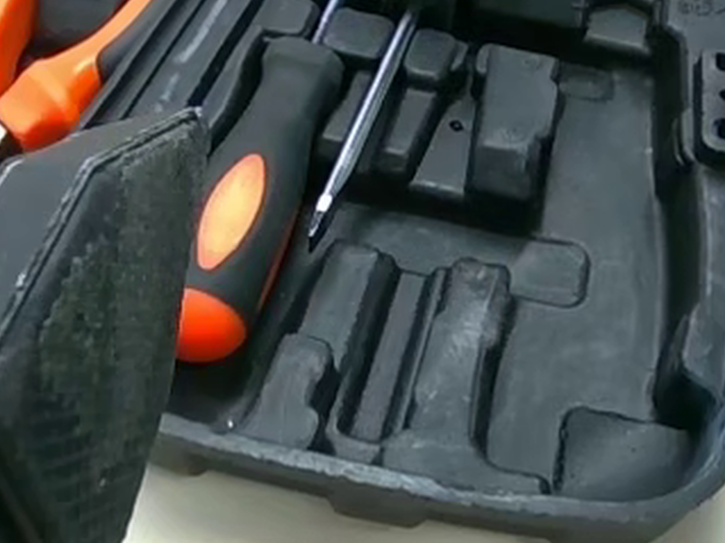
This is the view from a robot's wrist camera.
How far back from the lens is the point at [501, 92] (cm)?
23.2
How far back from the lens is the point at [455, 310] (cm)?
19.7
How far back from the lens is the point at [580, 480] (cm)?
17.8
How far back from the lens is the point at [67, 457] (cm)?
6.9
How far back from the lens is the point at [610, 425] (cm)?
18.7
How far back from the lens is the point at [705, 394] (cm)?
17.8
